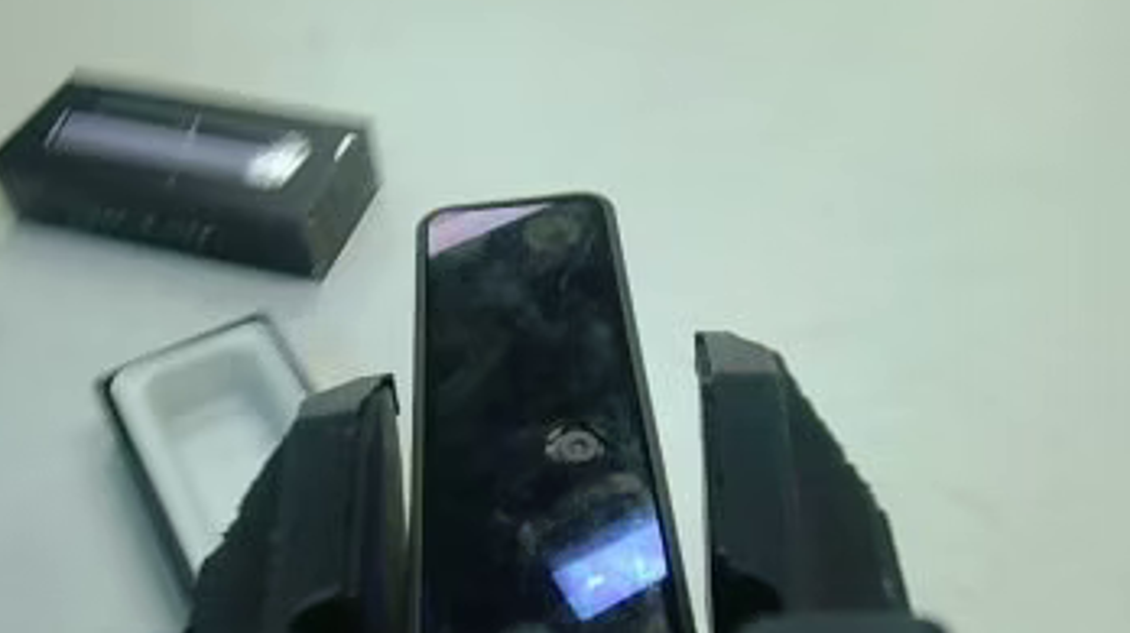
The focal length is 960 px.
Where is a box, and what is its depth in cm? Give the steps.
Location: (180, 170)
Edges: (12, 139), (366, 205)
Span in the image = sqrt((366 - 12)^2 + (205 - 139)^2) = 360 px
Real span: about 11.3 cm
Distance = focal length * real span / span in the image = 960 * 11.3 / 360 = 30.1 cm
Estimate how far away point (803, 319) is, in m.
0.290
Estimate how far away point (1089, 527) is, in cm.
24.6
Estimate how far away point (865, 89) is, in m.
0.360
